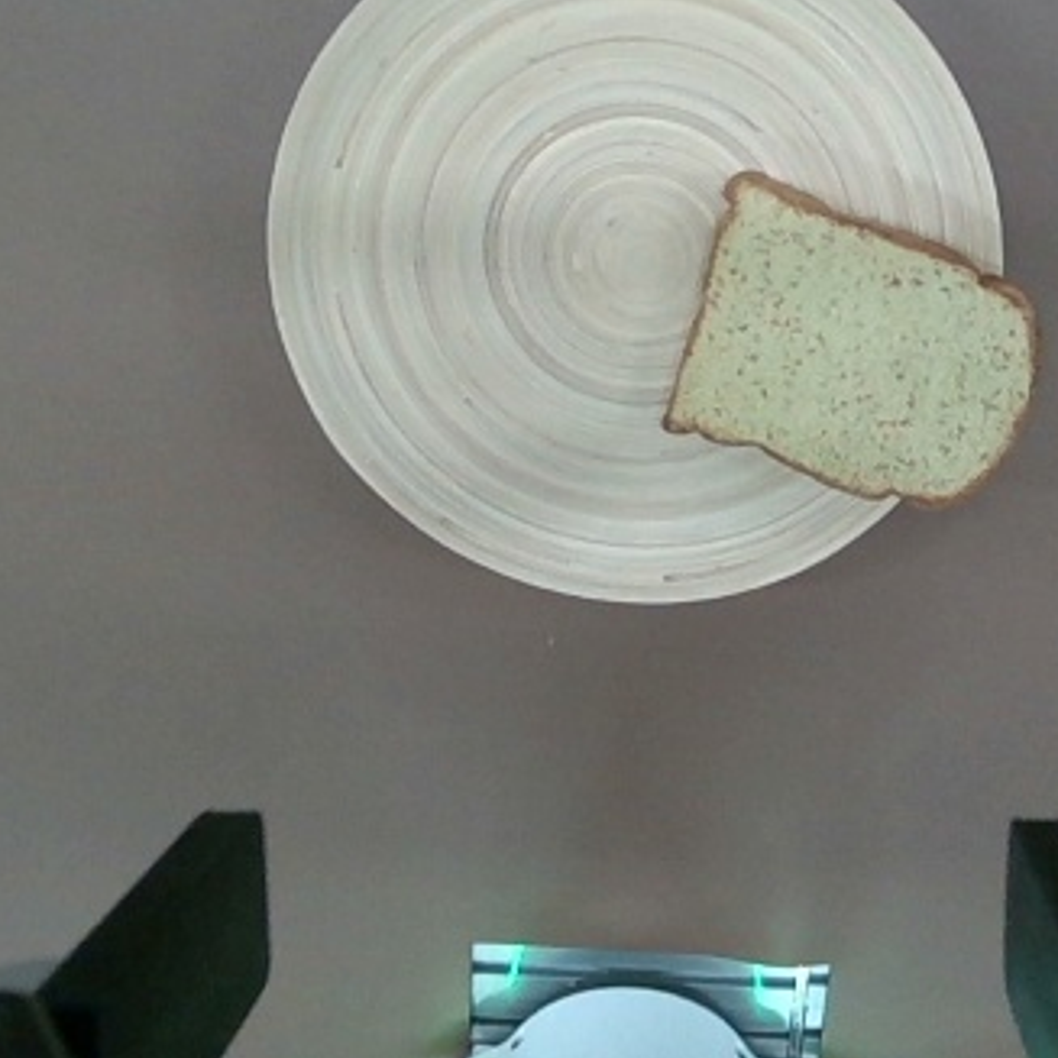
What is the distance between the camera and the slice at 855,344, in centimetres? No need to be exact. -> 51 cm
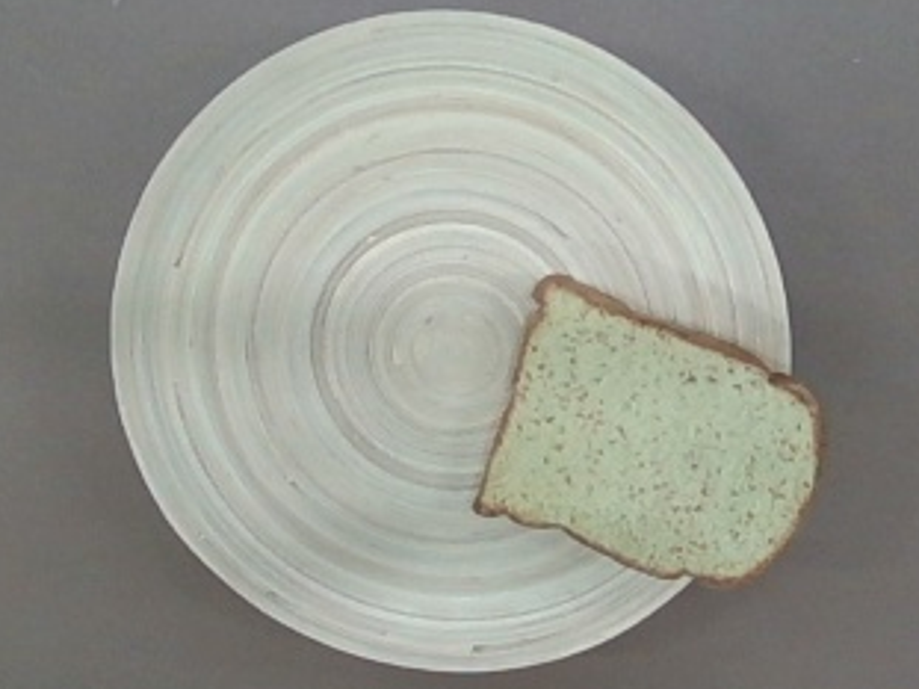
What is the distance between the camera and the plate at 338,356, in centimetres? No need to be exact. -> 53 cm
